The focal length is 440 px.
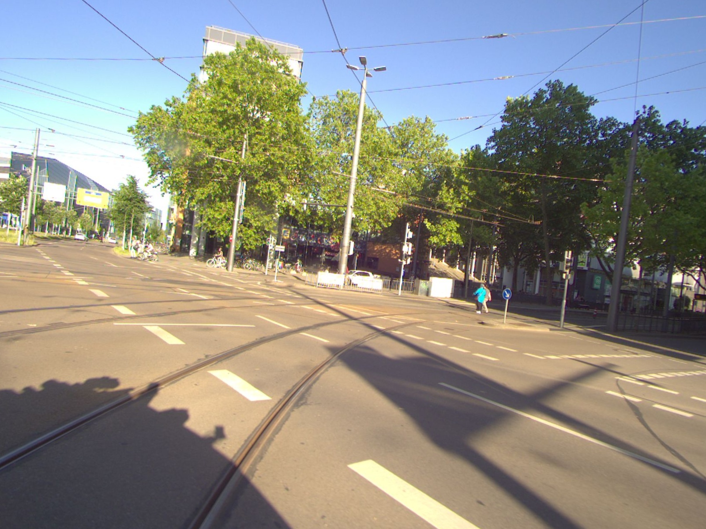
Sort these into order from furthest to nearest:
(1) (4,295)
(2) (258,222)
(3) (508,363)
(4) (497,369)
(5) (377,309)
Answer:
(2) (258,222)
(5) (377,309)
(1) (4,295)
(3) (508,363)
(4) (497,369)

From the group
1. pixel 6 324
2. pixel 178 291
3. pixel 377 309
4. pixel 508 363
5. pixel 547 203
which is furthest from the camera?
pixel 547 203

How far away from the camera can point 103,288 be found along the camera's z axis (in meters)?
13.5

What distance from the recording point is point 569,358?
11.0m

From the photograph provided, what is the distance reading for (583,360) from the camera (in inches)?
427

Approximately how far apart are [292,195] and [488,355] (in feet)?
112

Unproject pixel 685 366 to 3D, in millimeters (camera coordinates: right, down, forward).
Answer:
(10086, 2966, 12795)

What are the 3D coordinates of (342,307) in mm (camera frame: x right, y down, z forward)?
(-387, 1595, 16847)

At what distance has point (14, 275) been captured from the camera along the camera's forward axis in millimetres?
14015

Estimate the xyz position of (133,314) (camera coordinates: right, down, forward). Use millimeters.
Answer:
(-4581, 1017, 9248)

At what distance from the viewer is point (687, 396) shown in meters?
7.93

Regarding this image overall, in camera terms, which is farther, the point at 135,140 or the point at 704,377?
the point at 135,140

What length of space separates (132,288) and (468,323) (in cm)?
1188

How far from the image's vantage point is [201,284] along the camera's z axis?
64.7ft

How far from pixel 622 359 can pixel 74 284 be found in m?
16.3

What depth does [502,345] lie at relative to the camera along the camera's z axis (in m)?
11.6

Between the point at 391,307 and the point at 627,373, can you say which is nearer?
the point at 627,373

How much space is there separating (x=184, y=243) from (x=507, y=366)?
210 feet

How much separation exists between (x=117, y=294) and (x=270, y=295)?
6666 millimetres

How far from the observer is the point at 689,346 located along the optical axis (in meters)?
19.7

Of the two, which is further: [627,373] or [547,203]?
[547,203]

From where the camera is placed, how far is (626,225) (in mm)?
21145

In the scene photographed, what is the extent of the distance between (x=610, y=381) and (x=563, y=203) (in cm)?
3545
